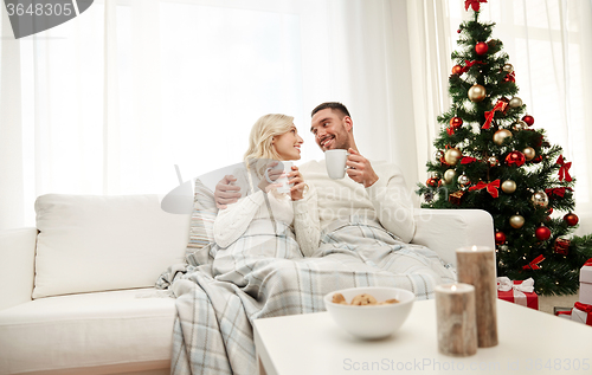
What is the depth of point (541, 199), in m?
2.045
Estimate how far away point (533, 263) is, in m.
2.082
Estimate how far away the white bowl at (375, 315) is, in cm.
61.2
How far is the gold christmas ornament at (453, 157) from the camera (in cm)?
217.6
